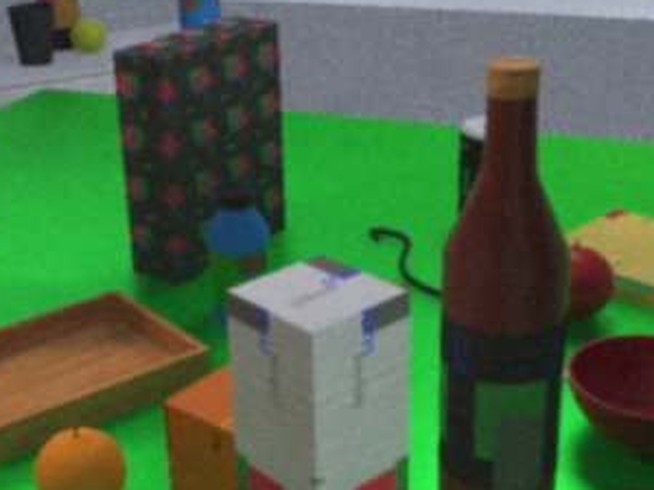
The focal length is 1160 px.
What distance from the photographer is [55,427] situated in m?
0.858

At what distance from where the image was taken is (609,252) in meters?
1.124

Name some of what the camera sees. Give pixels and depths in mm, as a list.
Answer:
- tray (55, 370): 952 mm
- bottle (235, 246): 993 mm

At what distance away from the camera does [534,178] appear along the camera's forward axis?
67.6 cm

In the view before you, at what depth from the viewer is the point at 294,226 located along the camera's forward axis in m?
1.240

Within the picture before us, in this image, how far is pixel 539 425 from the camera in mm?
714

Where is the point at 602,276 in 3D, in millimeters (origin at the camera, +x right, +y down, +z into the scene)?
(231, 27, 998)

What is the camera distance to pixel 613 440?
0.830m

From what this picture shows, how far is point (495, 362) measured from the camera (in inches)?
27.27

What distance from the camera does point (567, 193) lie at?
1.311 meters
